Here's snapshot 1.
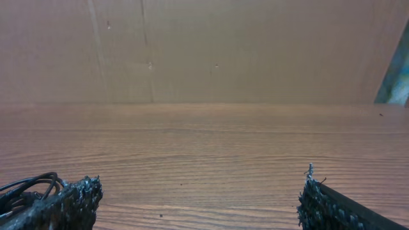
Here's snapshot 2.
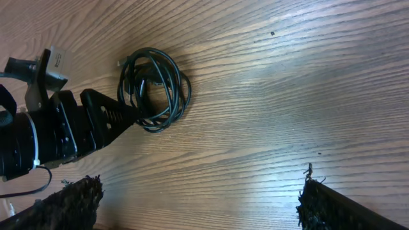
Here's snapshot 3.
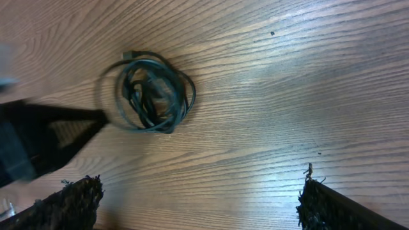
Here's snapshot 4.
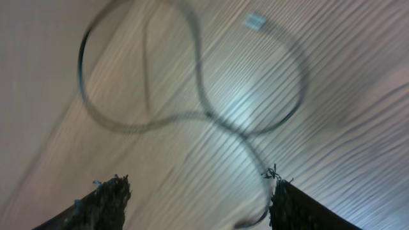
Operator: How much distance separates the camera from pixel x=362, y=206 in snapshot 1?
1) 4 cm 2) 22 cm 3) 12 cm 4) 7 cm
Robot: 4
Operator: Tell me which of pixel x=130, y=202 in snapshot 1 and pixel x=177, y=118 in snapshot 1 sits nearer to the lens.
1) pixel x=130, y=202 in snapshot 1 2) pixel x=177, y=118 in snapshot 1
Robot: 1
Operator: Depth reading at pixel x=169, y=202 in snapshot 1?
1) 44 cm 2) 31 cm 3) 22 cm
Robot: 2
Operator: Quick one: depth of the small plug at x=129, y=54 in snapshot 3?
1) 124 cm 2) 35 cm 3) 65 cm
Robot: 2
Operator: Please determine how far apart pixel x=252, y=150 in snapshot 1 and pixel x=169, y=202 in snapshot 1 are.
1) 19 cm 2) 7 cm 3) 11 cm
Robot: 1
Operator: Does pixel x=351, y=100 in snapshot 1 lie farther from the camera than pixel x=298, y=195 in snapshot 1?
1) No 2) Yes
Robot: 2
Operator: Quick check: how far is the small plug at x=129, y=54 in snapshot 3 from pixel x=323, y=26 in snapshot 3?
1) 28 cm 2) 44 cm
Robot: 1
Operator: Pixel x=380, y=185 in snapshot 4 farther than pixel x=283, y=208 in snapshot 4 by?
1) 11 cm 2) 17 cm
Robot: 2
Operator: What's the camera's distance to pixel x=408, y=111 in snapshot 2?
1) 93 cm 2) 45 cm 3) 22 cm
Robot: 3
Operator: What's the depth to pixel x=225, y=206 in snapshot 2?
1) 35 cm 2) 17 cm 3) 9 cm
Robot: 1
